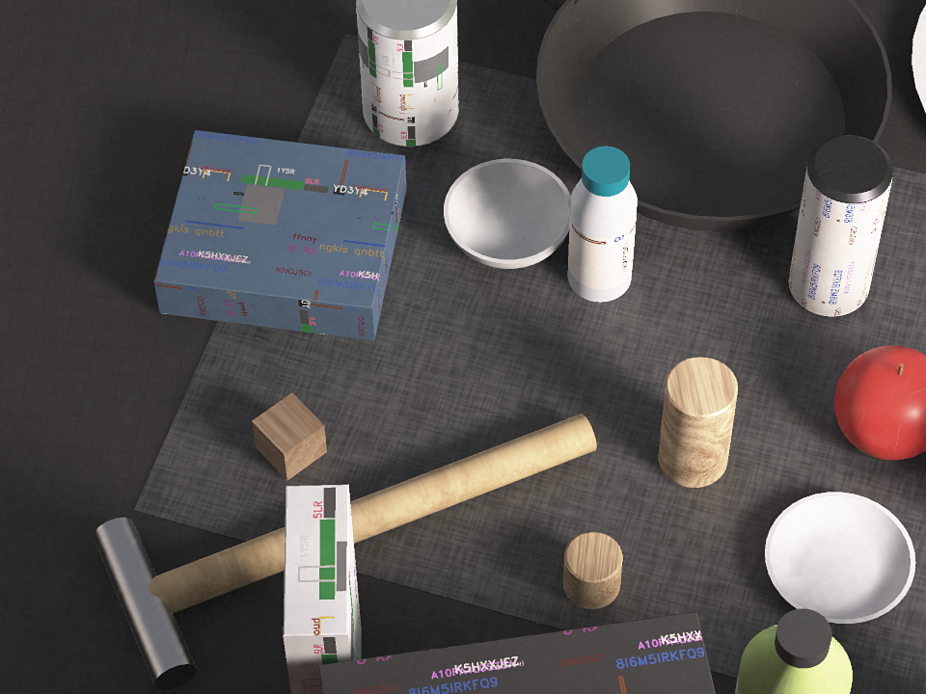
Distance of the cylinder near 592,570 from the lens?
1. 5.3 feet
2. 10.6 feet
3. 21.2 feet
1.
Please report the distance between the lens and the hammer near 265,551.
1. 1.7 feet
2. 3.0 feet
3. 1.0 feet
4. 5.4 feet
4.
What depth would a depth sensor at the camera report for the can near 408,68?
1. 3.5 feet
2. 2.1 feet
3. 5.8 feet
3.
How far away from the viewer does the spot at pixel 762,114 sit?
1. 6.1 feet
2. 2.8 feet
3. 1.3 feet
1.
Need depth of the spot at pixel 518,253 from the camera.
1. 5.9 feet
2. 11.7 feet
1.
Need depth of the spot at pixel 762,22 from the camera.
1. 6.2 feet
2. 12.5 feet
1.
